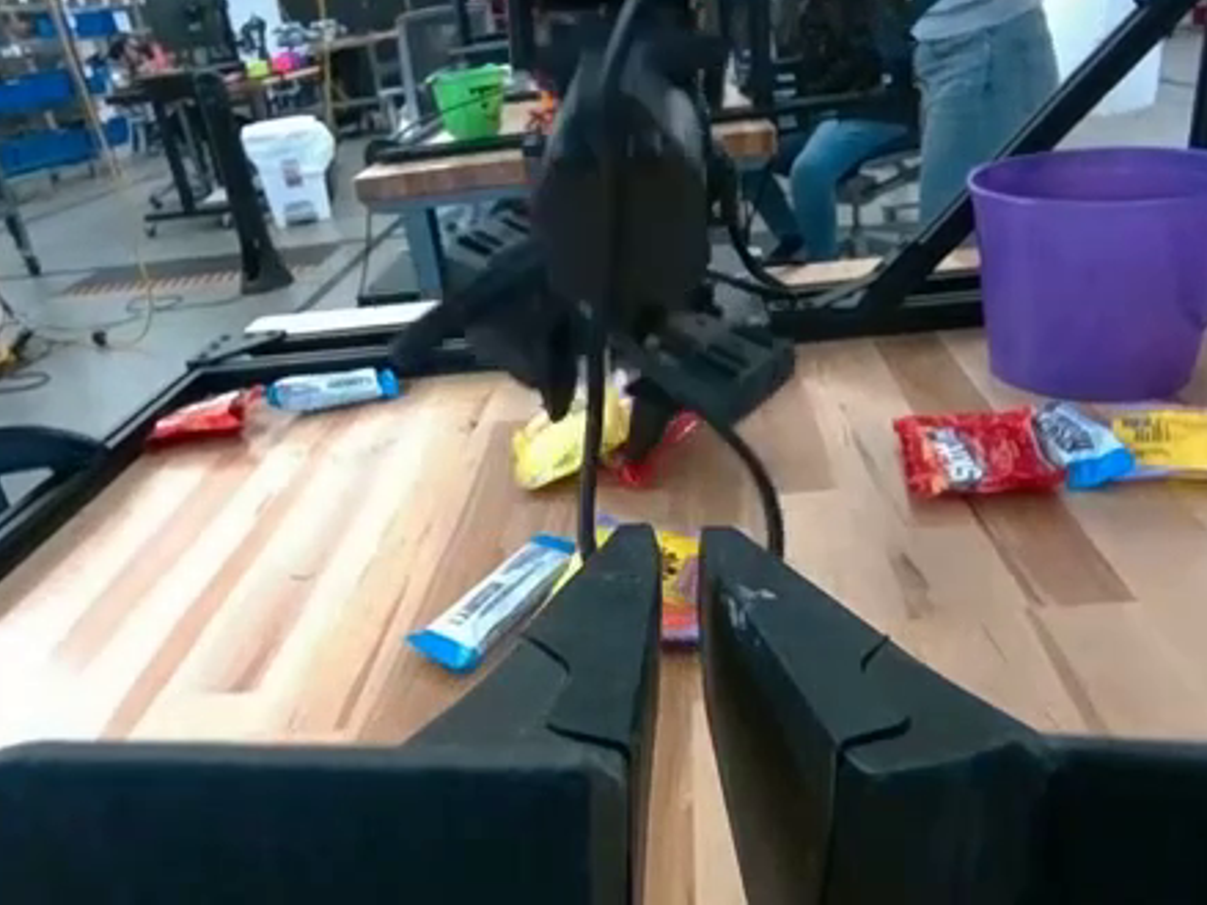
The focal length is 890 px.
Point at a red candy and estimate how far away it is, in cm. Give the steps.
Pixel: (971, 452)
Opposite edges: (902, 458), (1040, 448)
Size in pixels = sqrt((1040 - 902)^2 + (458 - 448)^2) = 138 px
Physical size ≈ 6.5 cm
Depth = focal length * physical size / size in pixels = 890 * 6.5 / 138 = 41.9 cm
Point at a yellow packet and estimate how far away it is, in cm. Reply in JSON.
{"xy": [1191, 441], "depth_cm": 42.6}
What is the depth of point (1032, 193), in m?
0.541
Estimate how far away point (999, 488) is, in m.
0.424
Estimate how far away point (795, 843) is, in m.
0.068
